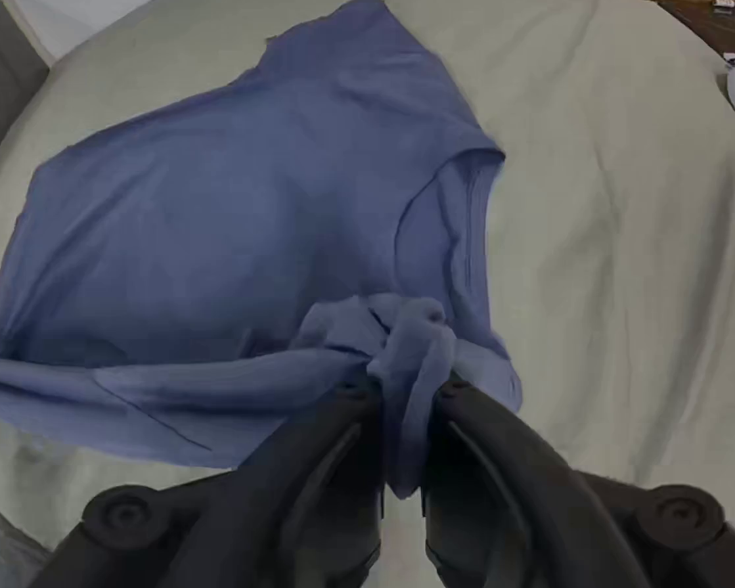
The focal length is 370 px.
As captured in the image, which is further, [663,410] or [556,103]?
[556,103]

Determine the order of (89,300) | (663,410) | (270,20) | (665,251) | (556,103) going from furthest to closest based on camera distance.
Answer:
(270,20), (89,300), (556,103), (665,251), (663,410)

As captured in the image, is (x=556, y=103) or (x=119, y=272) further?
(x=119, y=272)

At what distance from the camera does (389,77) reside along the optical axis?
307 mm

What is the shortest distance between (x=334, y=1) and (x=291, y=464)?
0.560 m

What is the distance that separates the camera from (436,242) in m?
0.247

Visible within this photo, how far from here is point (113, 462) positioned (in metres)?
0.241

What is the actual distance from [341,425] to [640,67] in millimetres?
420

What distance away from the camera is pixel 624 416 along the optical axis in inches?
7.26

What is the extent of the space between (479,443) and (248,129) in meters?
0.346

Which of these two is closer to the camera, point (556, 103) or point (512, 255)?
point (512, 255)

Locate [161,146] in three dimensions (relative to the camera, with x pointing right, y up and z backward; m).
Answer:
(-0.232, 0.150, -0.350)

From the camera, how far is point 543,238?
0.233 m

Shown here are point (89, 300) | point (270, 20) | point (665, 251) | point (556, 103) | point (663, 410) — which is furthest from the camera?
point (270, 20)

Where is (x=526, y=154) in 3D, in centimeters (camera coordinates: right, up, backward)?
(12.4, 10.6, -25.8)

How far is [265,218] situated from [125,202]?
0.614ft

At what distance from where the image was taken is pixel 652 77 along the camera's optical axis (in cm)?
25.5

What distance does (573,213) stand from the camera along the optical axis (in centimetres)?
23.4

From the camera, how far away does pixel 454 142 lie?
0.265 m

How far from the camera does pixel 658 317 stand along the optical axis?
0.196 meters

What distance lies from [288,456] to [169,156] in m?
0.374

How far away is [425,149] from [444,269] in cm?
10.2

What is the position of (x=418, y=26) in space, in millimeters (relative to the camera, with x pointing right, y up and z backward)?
(54, 303, -348)
